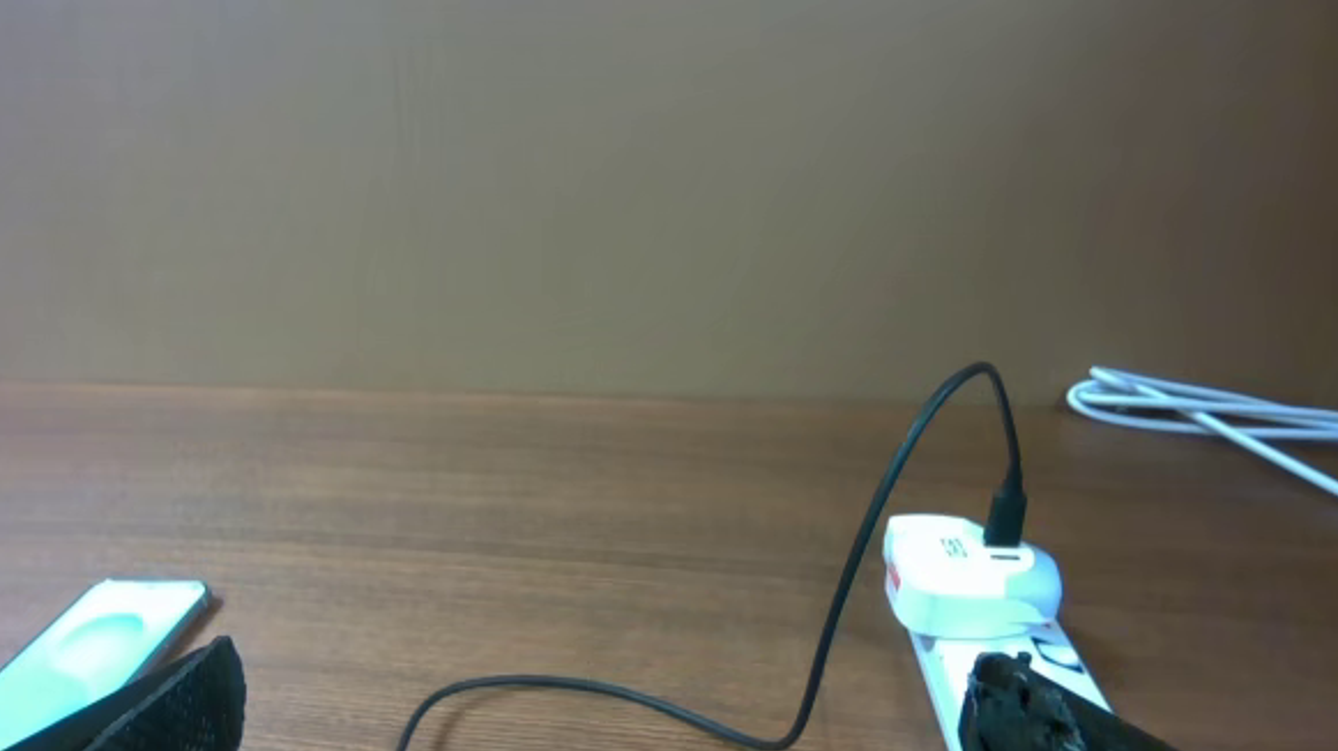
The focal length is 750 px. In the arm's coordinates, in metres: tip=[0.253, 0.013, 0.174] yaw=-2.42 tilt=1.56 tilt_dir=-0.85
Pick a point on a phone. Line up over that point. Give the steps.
Phone: pixel (113, 632)
Going straight down, the gripper lands: below the image
Error right in the image: about -0.250 m
Error up in the image: about 0.216 m
Image right, in the arm's axes = (cos(yaw), sin(yaw)) = (cos(-2.42), sin(-2.42)) = (-0.751, -0.661)
Image up, in the arm's axes = (-sin(yaw), cos(yaw)) = (0.661, -0.751)
Move = error right * image right + error up * image up = -0.250 * (-0.751, -0.661) + 0.216 * (0.661, -0.751) = (0.331, 0.003) m
Goal = tip + move = (0.253, 0.013) + (0.331, 0.003) = (0.584, 0.016) m
Length of the move = sqrt(0.331^2 + 0.003^2) = 0.331 m
Already lined up (within 0.02 m)? 0.331 >= 0.02, so no
